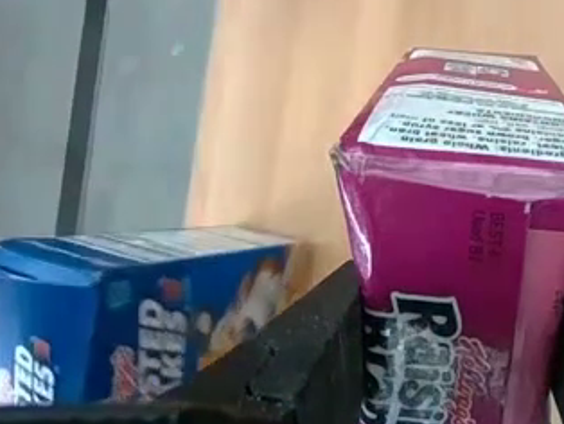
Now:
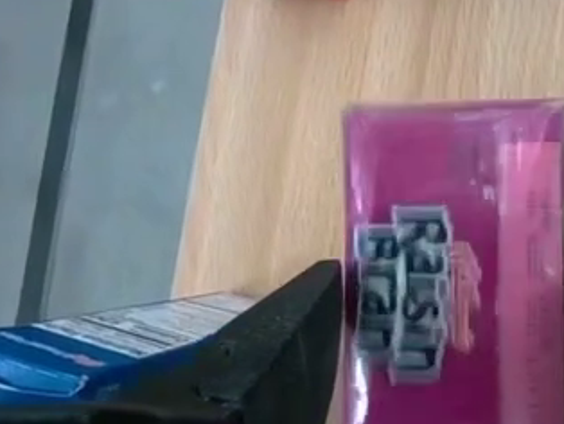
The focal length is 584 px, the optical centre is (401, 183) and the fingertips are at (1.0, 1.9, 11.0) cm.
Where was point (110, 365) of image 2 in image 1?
[121, 266]
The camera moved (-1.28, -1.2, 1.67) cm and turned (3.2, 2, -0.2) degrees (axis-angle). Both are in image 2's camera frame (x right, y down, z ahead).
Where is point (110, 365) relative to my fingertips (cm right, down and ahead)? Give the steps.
In image 1: (121, 266)
Lens distortion: small
Without the rotation = (121, 266) rotated by (-3.2, -2, 0.2) degrees = (92, 300)
Shift in y = 300 - 365 = -65 px
Pixels from centre = 300 - 183 = 117 px
Depth = (focal length × move down - pixels from centre × move ahead) / shift = (584 × (-1.2) - 117 × 1.67) / (-65) = (-700.8 - 195.39) / (-65) = -896.19 / (-65) = 13.8 cm
Right of the camera = (x - centre x) × depth / focal length = (110 - 401) × 13.8 / 584 = -6.9 cm
Down from the camera = (y - centre y) × depth / focal length = (365 - 183) × 13.8 / 584 = 4.3 cm
Offset = (right, down, depth) - fingertips = (-6.9, 4.3, 13.8) - (1.0, 1.9, 11.0) = (-7.9, 2.4, 2.8) cm
If I closed now, would that point be between the fingertips? no
